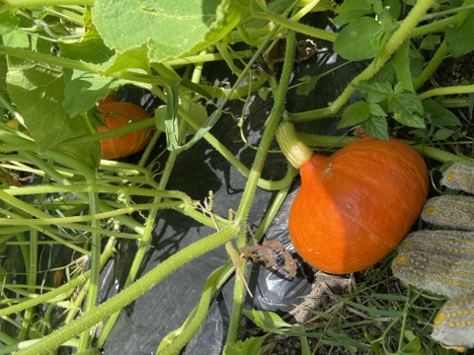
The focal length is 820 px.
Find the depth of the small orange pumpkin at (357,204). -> 34.6 in
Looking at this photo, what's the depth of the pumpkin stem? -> 37.4 in
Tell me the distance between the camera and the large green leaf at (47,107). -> 38.8 in
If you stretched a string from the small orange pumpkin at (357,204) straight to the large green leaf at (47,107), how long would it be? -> 15.4 in
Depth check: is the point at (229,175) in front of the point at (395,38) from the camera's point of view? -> no
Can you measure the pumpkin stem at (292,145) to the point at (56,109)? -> 11.4 in
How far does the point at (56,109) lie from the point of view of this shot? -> 39.0 in
